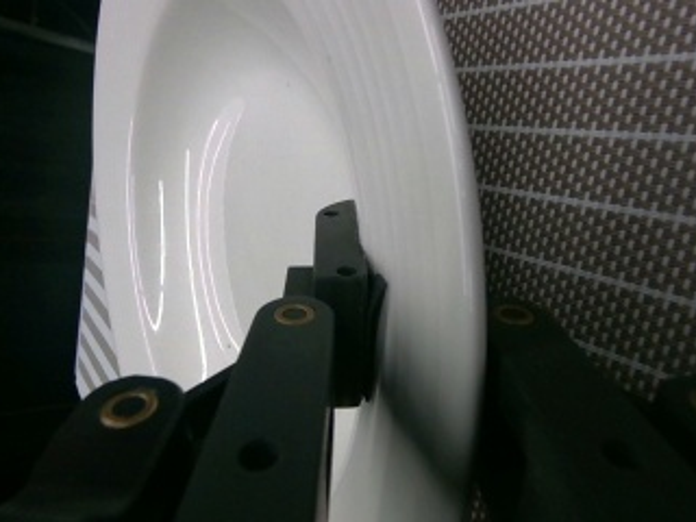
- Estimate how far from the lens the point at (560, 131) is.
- 9.0 cm
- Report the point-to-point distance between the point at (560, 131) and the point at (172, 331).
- 17.6 cm
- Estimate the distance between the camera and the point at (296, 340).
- 6.9 cm
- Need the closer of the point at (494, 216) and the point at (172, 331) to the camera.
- The point at (494, 216)
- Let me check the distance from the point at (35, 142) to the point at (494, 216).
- 161.4 cm
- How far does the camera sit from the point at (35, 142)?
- 136.6 cm
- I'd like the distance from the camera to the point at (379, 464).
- 8.7 cm
